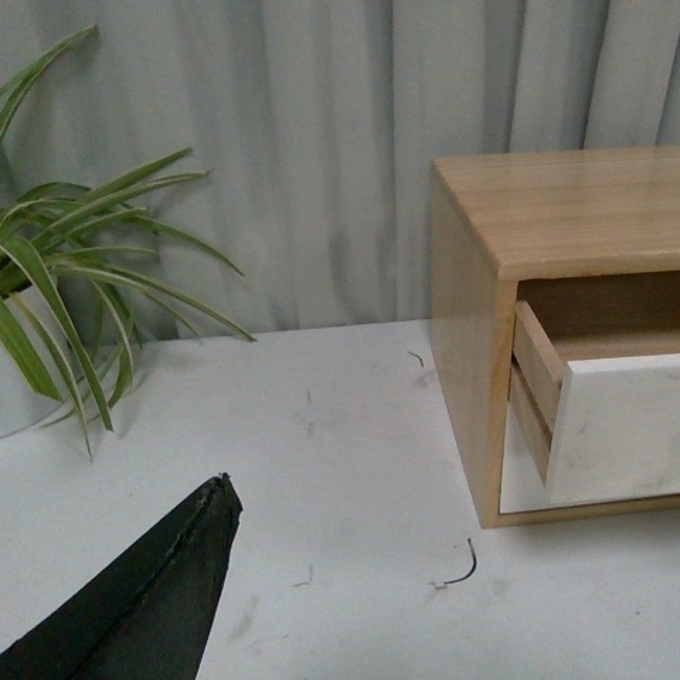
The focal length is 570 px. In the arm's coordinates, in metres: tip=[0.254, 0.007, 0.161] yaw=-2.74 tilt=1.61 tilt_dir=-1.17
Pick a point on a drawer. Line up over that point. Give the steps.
Drawer: at (597, 404)
Going straight down, the gripper lands: below the picture
Offset right in the picture ≈ 0.079 m
Offset up in the picture ≈ 0.121 m
Picture right, in the arm's axes = (cos(yaw), sin(yaw)) = (cos(-2.74), sin(-2.74)) = (-0.920, -0.391)
Picture up, in the arm's axes = (-sin(yaw), cos(yaw)) = (0.391, -0.920)
Move = offset right × picture right + offset up × picture up = 0.079 × (-0.920, -0.391) + 0.121 × (0.391, -0.920) = (-0.025, -0.142) m
Goal = tip + move = (0.254, 0.007) + (-0.025, -0.142) = (0.229, -0.135) m
Distance to move = √((-0.025)² + (-0.142)²) = 0.144 m
Lined up already (within 0.02 m)? 0.144 ≥ 0.02, so no
